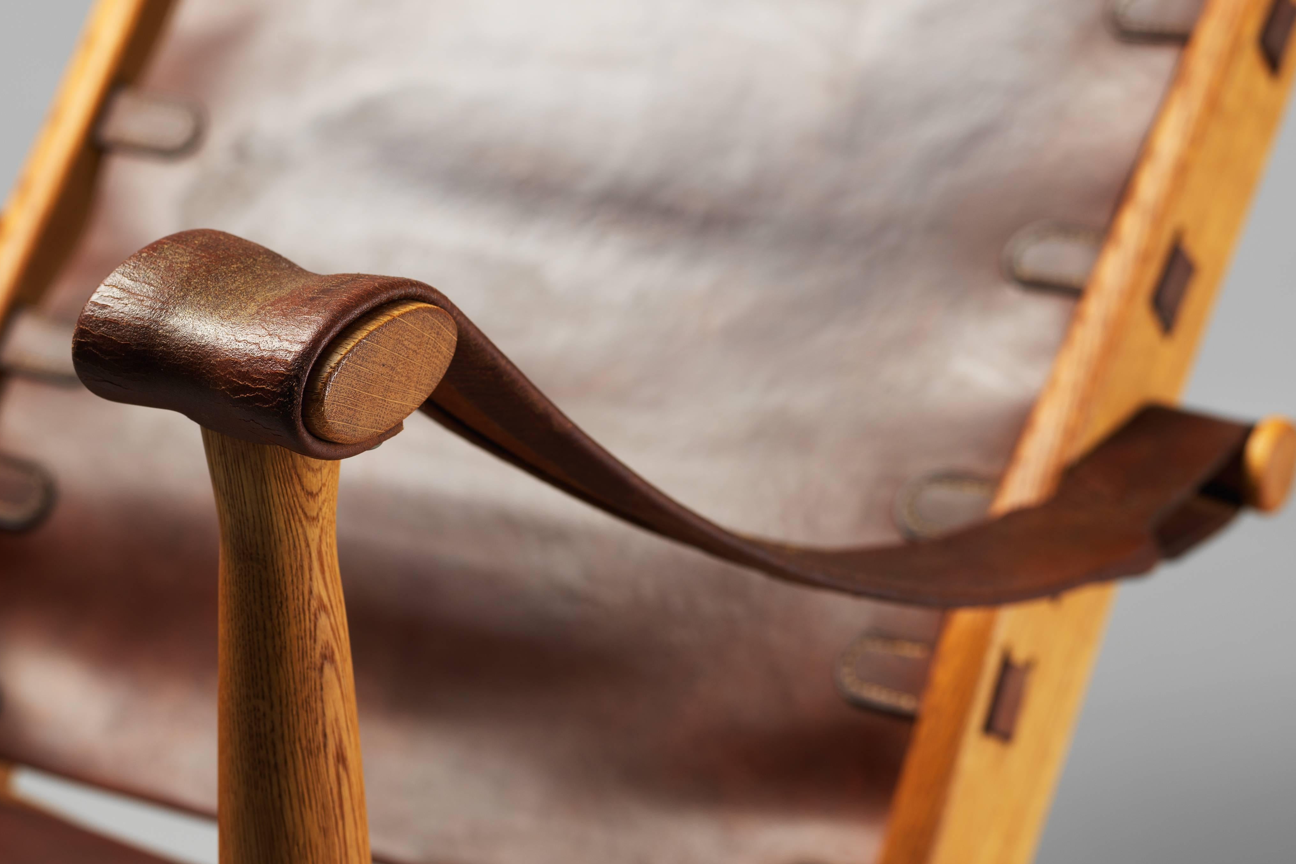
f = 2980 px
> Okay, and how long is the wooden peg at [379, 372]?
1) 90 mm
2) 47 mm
2
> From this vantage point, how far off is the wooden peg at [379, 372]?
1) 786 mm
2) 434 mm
1
